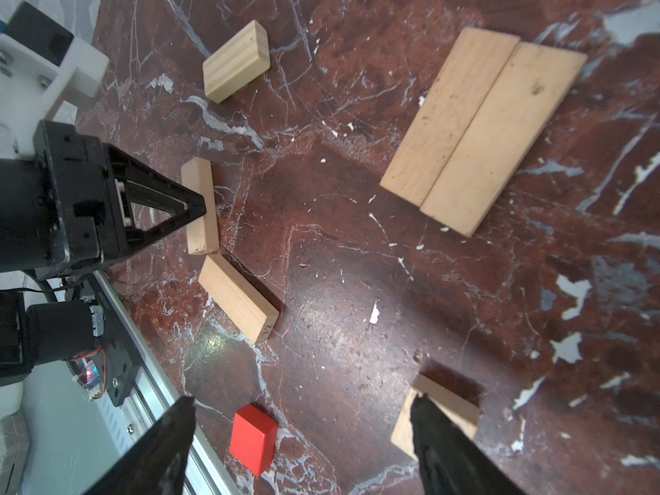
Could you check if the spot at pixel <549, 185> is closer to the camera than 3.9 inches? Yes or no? No.
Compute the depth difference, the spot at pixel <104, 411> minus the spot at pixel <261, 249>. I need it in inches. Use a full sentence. Relative to the camera, the spot at pixel <104, 411> is deeper than the spot at pixel <261, 249> by 4.2 inches.
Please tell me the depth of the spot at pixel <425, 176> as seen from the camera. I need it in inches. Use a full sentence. Relative to the camera, the spot at pixel <425, 176> sits at a depth of 5.6 inches.
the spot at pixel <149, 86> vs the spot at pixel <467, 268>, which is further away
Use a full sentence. Comparing the spot at pixel <467, 268> and the spot at pixel <149, 86>, the more distant object is the spot at pixel <149, 86>.
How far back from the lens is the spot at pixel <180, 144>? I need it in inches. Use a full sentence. Relative to the camera, the spot at pixel <180, 144> sits at a depth of 10.3 inches.
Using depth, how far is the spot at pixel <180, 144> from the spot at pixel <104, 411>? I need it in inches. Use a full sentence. The estimated distance from the spot at pixel <104, 411> to the spot at pixel <180, 144> is 12.6 inches.
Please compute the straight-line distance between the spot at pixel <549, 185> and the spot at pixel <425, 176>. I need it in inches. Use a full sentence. The vector from the spot at pixel <549, 185> to the spot at pixel <425, 176> has a length of 2.0 inches.
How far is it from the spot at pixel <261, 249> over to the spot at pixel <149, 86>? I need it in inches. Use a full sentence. The spot at pixel <261, 249> and the spot at pixel <149, 86> are 9.4 inches apart.
